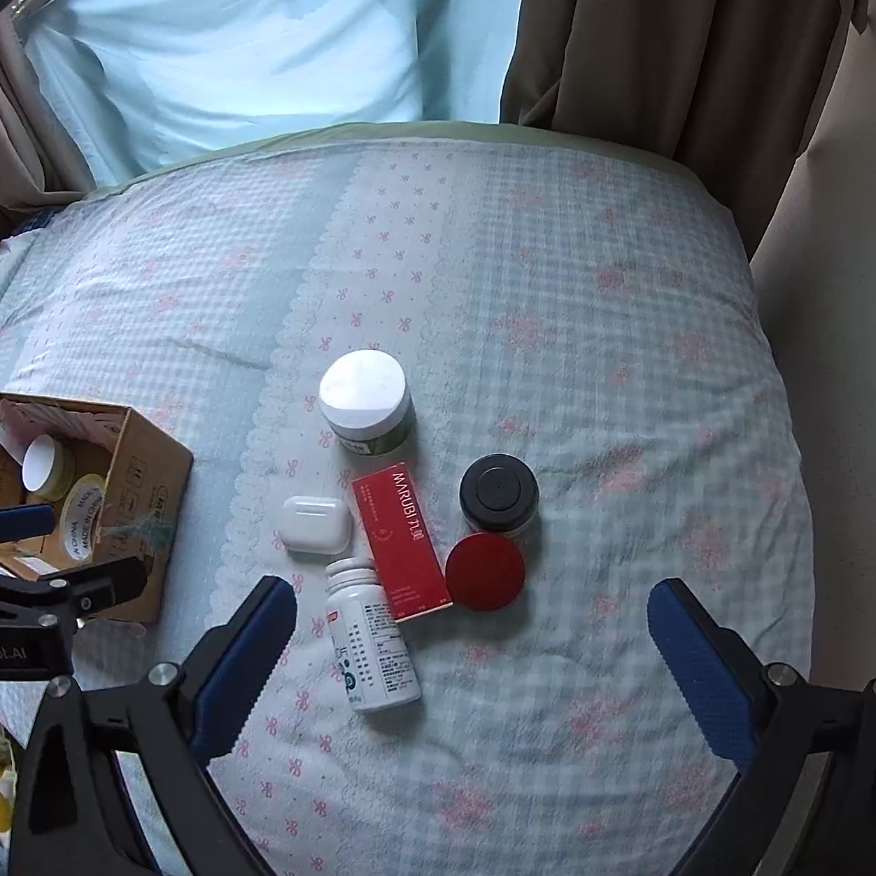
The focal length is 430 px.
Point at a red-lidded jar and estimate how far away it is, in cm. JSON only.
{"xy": [484, 569], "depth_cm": 27.4}
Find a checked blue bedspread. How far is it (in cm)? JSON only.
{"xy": [539, 299], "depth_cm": 38.7}
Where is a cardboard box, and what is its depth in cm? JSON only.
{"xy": [147, 474], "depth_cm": 28.1}
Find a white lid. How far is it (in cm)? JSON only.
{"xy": [367, 405], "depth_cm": 29.9}
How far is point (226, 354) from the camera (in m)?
0.377
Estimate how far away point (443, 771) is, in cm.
24.9
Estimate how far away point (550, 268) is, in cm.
40.0
